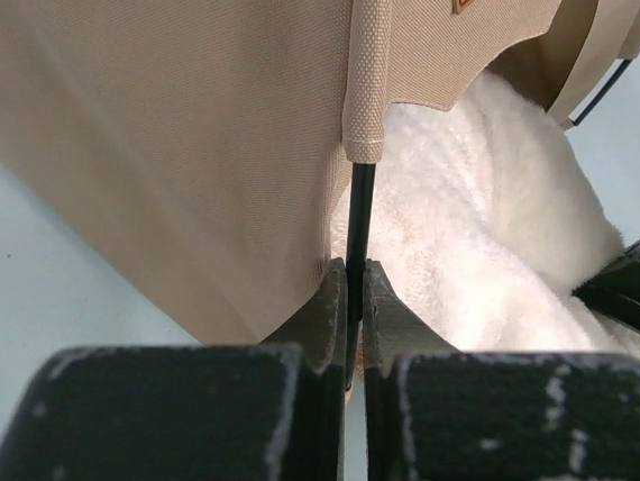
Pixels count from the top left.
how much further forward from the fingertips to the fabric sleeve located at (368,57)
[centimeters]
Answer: approx. 1.5 centimeters
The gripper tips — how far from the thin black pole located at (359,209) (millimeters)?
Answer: approx. 36 millimeters
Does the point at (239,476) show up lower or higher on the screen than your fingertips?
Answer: lower
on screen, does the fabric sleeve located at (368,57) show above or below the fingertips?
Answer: above
